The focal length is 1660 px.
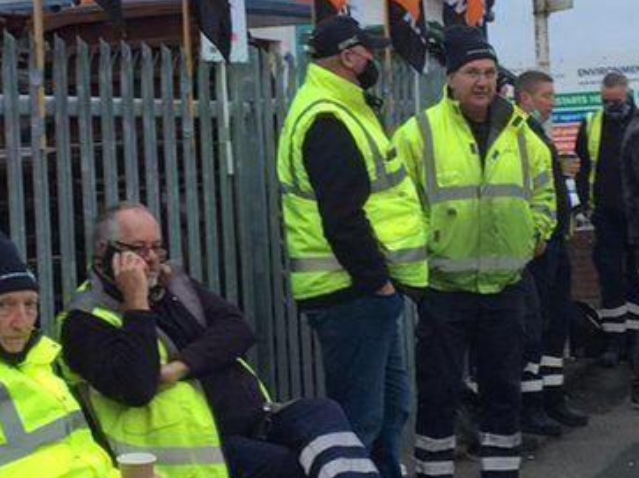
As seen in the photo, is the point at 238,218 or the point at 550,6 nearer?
the point at 238,218

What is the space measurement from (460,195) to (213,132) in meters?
1.08

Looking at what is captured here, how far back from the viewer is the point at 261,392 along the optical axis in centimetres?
533

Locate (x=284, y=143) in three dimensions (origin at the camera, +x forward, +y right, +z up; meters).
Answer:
(6.35, -0.13, 0.37)

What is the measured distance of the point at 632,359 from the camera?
35.9ft

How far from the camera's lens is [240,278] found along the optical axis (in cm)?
672

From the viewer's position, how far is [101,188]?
581 centimetres

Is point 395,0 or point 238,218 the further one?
point 395,0

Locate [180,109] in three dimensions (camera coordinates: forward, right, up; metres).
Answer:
(6.19, -0.52, 0.49)

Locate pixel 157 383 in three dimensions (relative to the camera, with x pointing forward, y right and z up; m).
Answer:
(4.87, -0.48, -0.43)

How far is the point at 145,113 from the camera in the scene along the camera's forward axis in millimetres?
5836

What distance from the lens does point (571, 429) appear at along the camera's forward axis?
956 cm

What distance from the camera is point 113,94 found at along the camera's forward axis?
5.73 m

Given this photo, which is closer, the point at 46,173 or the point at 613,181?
the point at 46,173

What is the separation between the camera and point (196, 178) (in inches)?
246

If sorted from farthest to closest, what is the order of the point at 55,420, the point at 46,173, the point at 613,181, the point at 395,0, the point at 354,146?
the point at 613,181
the point at 395,0
the point at 354,146
the point at 46,173
the point at 55,420

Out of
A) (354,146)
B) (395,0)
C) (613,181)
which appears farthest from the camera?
(613,181)

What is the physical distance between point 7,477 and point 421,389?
9.62ft

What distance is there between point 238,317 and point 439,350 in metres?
1.69

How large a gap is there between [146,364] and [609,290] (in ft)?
20.9

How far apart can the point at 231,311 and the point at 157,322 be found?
28 cm

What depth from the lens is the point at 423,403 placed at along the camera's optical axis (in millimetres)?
6881

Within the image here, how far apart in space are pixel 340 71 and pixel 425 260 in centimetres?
81
